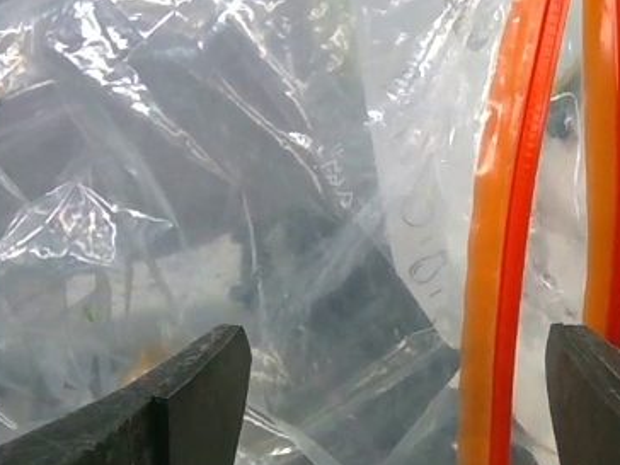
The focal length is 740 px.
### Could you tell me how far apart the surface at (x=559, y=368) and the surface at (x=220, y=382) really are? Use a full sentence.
The estimated distance from the surface at (x=220, y=382) to the surface at (x=559, y=368) is 6 cm.

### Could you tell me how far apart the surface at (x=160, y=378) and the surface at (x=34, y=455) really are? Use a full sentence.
The estimated distance from the surface at (x=34, y=455) to the surface at (x=160, y=378) is 3 cm.

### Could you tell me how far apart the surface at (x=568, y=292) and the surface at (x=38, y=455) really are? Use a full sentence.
The estimated distance from the surface at (x=38, y=455) to the surface at (x=568, y=292) is 42 cm.

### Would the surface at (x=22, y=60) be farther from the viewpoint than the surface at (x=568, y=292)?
Nope.

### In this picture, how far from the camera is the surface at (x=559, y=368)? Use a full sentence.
The distance between the lens and the surface at (x=559, y=368) is 13 cm.

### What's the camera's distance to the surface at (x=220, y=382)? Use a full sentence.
The surface at (x=220, y=382) has a depth from the camera of 13 cm.

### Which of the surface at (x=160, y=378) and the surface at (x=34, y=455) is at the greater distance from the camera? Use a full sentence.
Of the surface at (x=160, y=378) and the surface at (x=34, y=455), the one with the larger depth is the surface at (x=160, y=378).

